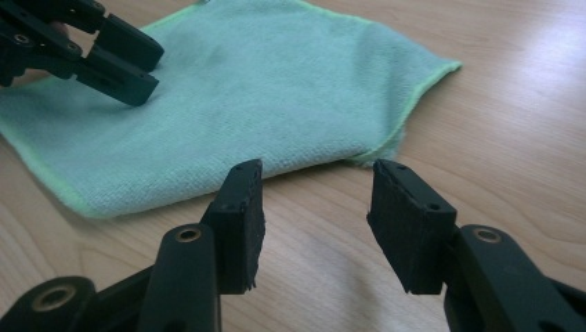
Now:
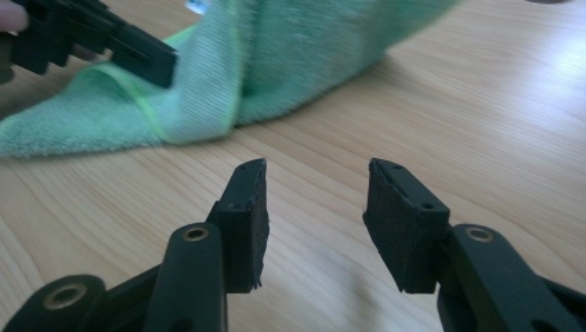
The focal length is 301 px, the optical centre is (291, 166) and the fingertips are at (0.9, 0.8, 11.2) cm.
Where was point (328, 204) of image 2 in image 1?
[327, 199]
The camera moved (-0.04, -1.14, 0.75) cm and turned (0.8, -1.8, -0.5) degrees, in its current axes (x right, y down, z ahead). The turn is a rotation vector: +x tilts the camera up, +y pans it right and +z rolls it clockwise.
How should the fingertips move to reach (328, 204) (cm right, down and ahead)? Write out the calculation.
In image 1: (327, 199)
Lens distortion: small
Without the rotation = (327, 199) rotated by (-0.8, 1.8, 0.5) degrees = (336, 204)
Disparity in x = 336 − 328 = 8 px, too small to triangulate
Estimated depth ≈ 15.1 cm
Right of the camera = (x − centre x) × depth / focal length = (328 − 291) × 15.1 / 301 = 1.9 cm
Down from the camera = (y − centre y) × depth / focal length = (204 − 166) × 15.1 / 301 = 1.9 cm
From the fingertips = (right, down, depth) − fingertips = (1.9, 1.9, 15.1) − (0.9, 0.8, 11.2) = (1.0, 1.1, 3.9) cm
Would closing now pinch that exact spot? no
